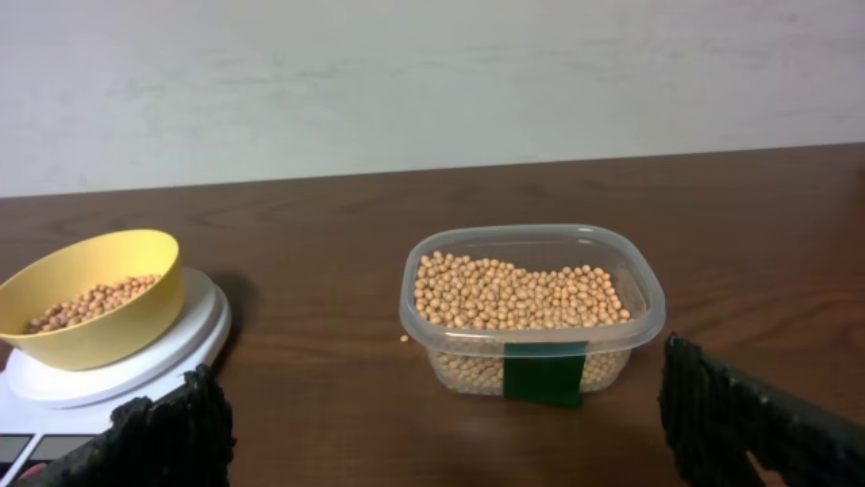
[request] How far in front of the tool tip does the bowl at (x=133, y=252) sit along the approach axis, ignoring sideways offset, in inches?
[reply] Estimated 9.7in.
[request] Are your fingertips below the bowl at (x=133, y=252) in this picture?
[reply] Yes.
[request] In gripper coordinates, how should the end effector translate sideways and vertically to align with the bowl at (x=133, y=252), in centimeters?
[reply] The in-plane displacement from the gripper axis to the bowl at (x=133, y=252) amounts to 24.3cm left and 8.5cm down.
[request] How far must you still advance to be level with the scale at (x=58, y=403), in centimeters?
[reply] 14.2cm ahead.
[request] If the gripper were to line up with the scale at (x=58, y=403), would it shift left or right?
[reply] Should be left.
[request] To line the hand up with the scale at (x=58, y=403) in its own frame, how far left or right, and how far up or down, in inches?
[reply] The sideways and vertical offset from the gripper's axis to the scale at (x=58, y=403) is 9.6in left and 5.7in down.
